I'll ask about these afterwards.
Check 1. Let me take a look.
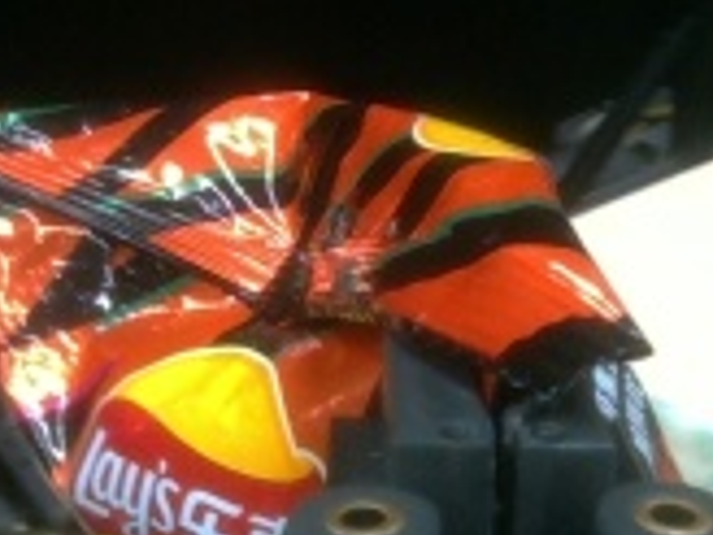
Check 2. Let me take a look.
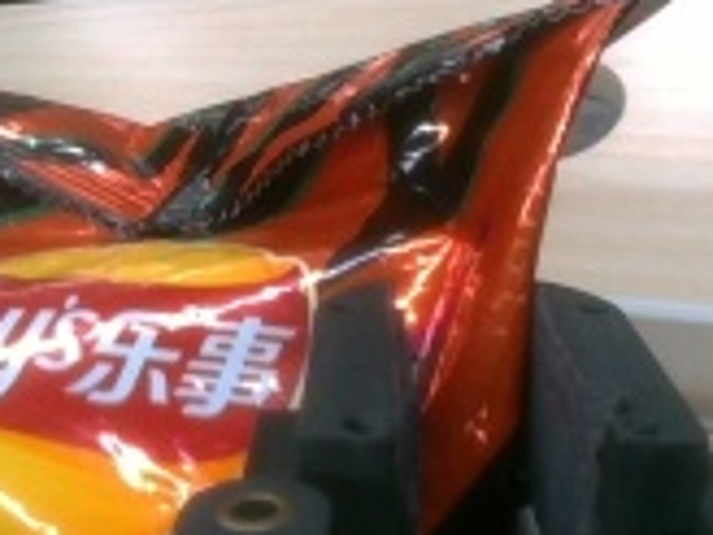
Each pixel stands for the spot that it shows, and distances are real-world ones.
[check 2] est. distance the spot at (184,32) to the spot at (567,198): 0.209 m
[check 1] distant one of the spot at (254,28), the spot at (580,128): the spot at (580,128)
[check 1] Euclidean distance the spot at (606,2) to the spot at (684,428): 1.101 m
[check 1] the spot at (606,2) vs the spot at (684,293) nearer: the spot at (684,293)
